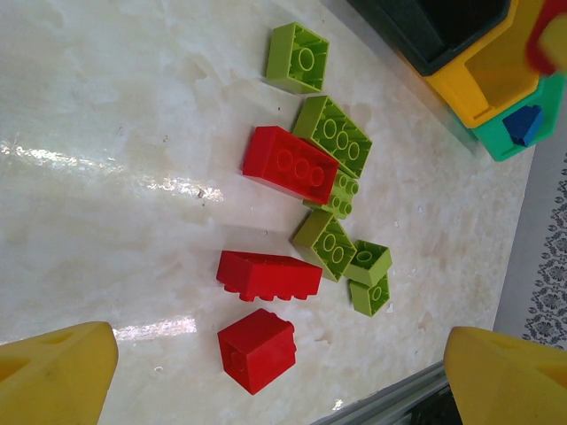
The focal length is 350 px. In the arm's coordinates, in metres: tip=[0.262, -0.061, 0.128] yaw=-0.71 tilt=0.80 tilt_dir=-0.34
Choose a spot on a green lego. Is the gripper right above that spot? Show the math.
Green lego: pixel (298, 50)
Spot straight below the gripper: (122, 251)
Offset right in the image ≈ 0.100 m
Offset up in the image ≈ 0.109 m
Image right, in the arm's axes = (cos(yaw), sin(yaw)) = (cos(-0.71), sin(-0.71)) = (0.758, -0.652)
Image up, in the arm's axes = (-sin(yaw), cos(yaw)) = (0.652, 0.758)
Move = offset right * image right + offset up * image up = 0.100 * (0.758, -0.652) + 0.109 * (0.652, 0.758) = (0.147, 0.017) m
Target = tip + move = (0.262, -0.061) + (0.147, 0.017) = (0.409, -0.044) m
Distance to move = sqrt(0.147^2 + 0.017^2) = 0.148 m
Lined up (within 0.02 m)? 0.148 >= 0.02, so no
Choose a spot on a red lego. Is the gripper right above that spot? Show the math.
Red lego: pixel (257, 344)
Spot straight below the gripper: (122, 251)
Offset right in the image ≈ 0.065 m
Offset up in the image ≈ -0.067 m
Image right, in the arm's axes = (cos(yaw), sin(yaw)) = (cos(-0.71), sin(-0.71)) = (0.758, -0.652)
Image up, in the arm's axes = (-sin(yaw), cos(yaw)) = (0.652, 0.758)
Move = offset right * image right + offset up * image up = 0.065 * (0.758, -0.652) + (-0.067) * (0.652, 0.758) = (0.006, -0.093) m
Target = tip + move = (0.262, -0.061) + (0.006, -0.093) = (0.268, -0.154) m
Distance to move = sqrt(0.006^2 + (-0.093)^2) = 0.093 m
Lined up (within 0.02 m)? 0.093 >= 0.02, so no
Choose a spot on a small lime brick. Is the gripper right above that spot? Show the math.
Small lime brick: pixel (322, 241)
Spot straight below the gripper: (122, 251)
Offset right in the image ≈ 0.131 m
Offset up in the image ≈ -0.014 m (measured parallel to the ground, though from here the point appears above the landing spot)
Image right, in the arm's axes = (cos(yaw), sin(yaw)) = (cos(-0.71), sin(-0.71)) = (0.758, -0.652)
Image up, in the arm's axes = (-sin(yaw), cos(yaw)) = (0.652, 0.758)
Move = offset right * image right + offset up * image up = 0.131 * (0.758, -0.652) + (-0.014) * (0.652, 0.758) = (0.090, -0.096) m
Target = tip + move = (0.262, -0.061) + (0.090, -0.096) = (0.352, -0.157) m
Distance to move = sqrt(0.090^2 + (-0.096)^2) = 0.132 m
Lined up (within 0.02 m)? 0.132 >= 0.02, so no
